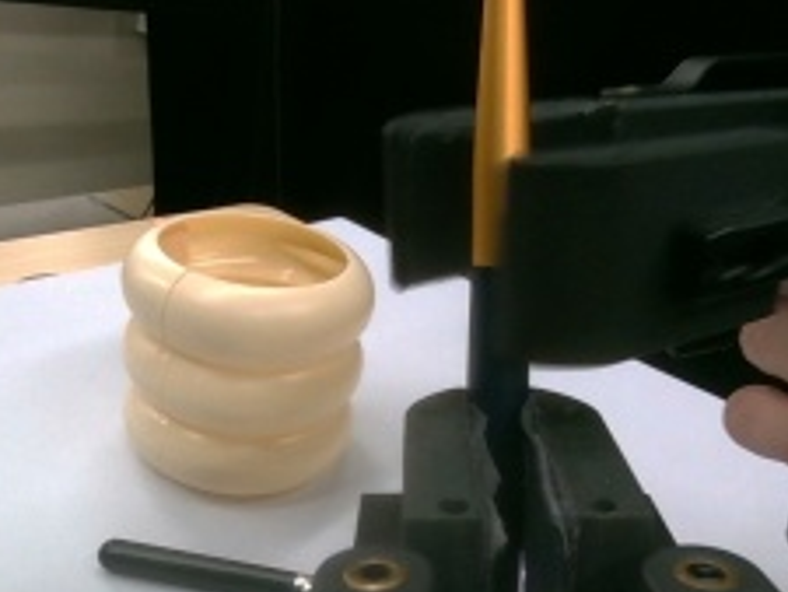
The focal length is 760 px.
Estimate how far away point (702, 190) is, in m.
0.09
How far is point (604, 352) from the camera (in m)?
0.09
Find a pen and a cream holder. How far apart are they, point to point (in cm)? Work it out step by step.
Pen: pixel (148, 562), depth ≈ 28.0 cm
Cream holder: pixel (208, 303), depth ≈ 28.0 cm
Gap in the image plane ≈ 9.8 cm
Depth gap = 28.0 - 28.0 = 0.0 cm
Distance = sqrt(gap in the image plane^2 + depth gap^2) = sqrt(9.8^2 + 0.0^2) = 9.8 cm
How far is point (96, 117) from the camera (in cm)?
159.1
